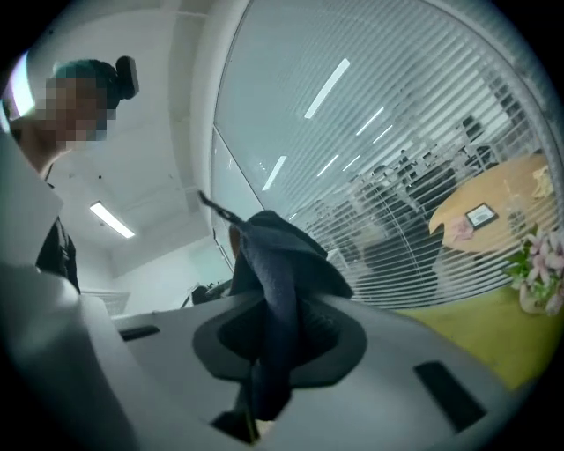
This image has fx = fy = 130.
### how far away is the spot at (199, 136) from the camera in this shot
50.0 in.

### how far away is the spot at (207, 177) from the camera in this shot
60.5 in.

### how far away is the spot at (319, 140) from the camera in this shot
15.3 in.

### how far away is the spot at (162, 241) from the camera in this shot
110.5 in.

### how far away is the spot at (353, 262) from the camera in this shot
18.6 in.

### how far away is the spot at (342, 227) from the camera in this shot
18.0 in.

